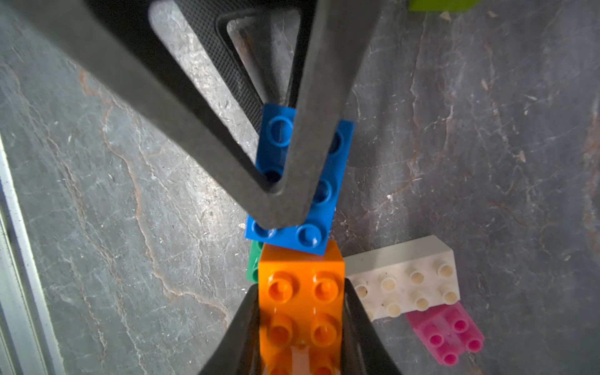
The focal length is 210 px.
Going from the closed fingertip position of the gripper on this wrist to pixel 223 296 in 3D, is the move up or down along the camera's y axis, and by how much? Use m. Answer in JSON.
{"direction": "down", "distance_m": 0.027}

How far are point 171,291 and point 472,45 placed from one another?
241mm

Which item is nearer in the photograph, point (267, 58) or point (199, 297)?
point (267, 58)

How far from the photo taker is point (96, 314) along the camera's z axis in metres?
0.161

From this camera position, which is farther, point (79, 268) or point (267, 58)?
point (79, 268)

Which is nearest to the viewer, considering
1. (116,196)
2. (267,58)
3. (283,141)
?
(283,141)

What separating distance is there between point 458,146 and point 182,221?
182 mm

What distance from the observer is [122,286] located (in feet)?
0.508

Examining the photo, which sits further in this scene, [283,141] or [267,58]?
[267,58]

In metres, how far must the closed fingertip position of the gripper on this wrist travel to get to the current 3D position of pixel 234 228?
0.066

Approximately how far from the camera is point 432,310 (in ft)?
0.431

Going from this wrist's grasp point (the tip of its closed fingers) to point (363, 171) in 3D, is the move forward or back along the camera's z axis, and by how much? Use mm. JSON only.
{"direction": "forward", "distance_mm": 36}

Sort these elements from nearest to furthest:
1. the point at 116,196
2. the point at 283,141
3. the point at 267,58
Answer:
1. the point at 283,141
2. the point at 267,58
3. the point at 116,196

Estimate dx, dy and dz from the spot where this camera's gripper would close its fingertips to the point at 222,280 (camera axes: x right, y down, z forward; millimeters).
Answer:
(-52, 15, 55)

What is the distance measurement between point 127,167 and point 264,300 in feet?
0.407

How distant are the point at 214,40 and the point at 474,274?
198 millimetres

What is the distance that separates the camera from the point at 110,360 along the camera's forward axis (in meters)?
0.169

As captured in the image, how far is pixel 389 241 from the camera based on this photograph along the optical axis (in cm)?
14.1

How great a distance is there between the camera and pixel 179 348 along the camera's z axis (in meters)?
0.163

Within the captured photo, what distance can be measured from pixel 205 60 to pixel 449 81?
142mm

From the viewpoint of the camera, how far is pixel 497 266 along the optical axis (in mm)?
140

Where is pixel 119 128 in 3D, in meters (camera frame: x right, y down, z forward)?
(-0.111, -0.031, 0.133)

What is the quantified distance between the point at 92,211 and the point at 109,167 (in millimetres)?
34

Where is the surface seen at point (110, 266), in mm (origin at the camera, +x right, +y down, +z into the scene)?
(-134, 58, 152)

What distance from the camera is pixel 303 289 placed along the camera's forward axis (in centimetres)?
8.2

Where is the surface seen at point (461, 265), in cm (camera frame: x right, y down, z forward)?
(11.2, 5.3, 14.2)

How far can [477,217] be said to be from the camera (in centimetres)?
13.4
